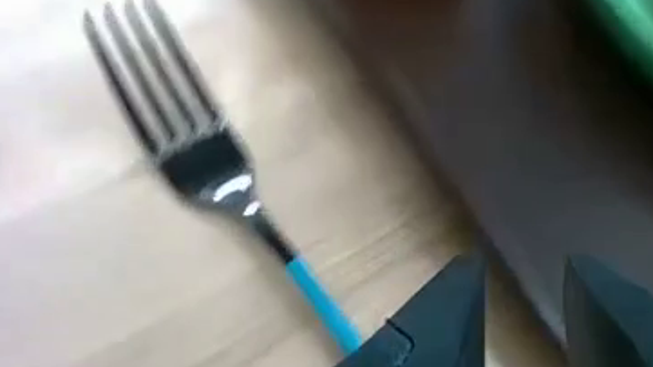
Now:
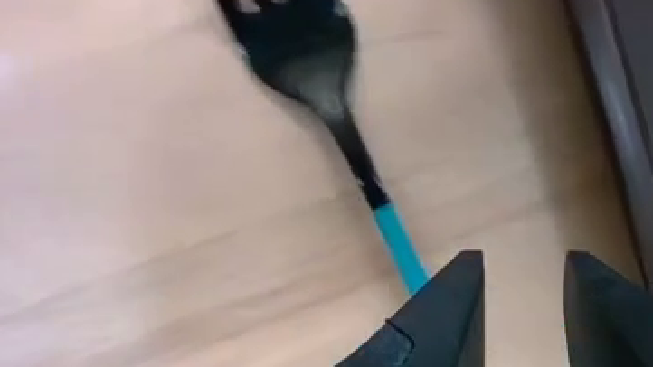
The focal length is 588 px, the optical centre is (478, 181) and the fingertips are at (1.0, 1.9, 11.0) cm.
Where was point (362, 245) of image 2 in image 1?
[281, 306]
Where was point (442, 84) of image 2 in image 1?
[320, 182]
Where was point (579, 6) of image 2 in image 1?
[406, 105]
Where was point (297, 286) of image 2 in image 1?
[235, 347]
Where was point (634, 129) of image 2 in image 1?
[469, 178]
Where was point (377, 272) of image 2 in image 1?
[299, 323]
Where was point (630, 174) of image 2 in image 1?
[475, 210]
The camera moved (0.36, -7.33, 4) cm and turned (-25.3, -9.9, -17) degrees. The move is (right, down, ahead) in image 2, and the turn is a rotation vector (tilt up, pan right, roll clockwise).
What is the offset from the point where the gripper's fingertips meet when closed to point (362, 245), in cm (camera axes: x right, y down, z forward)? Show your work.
Same point in image 1: (281, 306)
Lens distortion: small
Corrected for the turn = (281, 306) rotated by (25.3, 9.9, 17) degrees = (397, -2)
Parallax in y = -2 - 245 = -247 px
Pixels from centre = -2 - 181 = -183 px
Depth = (focal length · move down - pixels from centre · move ahead) / parallax = (588 · (-7.33) - (-183) · 4) / (-247) = (-4310.04 - (-732)) / (-247) = -3578.04 / (-247) = 14.5 cm
Right of the camera = (x - centre x) · depth / focal length = (362 - 478) · 14.5 / 588 = -2.9 cm
Down from the camera = (y - centre y) · depth / focal length = (245 - 181) · 14.5 / 588 = 1.6 cm
Offset = (right, down, depth) - fingertips = (-2.9, 1.6, 14.5) - (1.0, 1.9, 11.0) = (-3.9, -0.3, 3.5) cm
Between the fingers? no
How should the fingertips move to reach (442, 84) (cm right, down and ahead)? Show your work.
Same point in image 1: (320, 182)
Lens distortion: small
Corrected for the turn = (320, 182) rotated by (25.3, 9.9, 17) degrees = (461, -125)
Parallax in y = -125 - 84 = -209 px
Pixels from centre = -125 - 181 = -306 px
Depth = (focal length · move down - pixels from centre · move ahead) / parallax = (588 · (-7.33) - (-306) · 4) / (-209) = (-4310.04 - (-1224)) / (-209) = -3086.04 / (-209) = 14.8 cm
Right of the camera = (x - centre x) · depth / focal length = (442 - 478) · 14.8 / 588 = -0.9 cm
Down from the camera = (y - centre y) · depth / focal length = (84 - 181) · 14.8 / 588 = -2.4 cm
Offset = (right, down, depth) - fingertips = (-0.9, -2.4, 14.8) - (1.0, 1.9, 11.0) = (-1.9, -4.3, 3.8) cm
Between the fingers? no
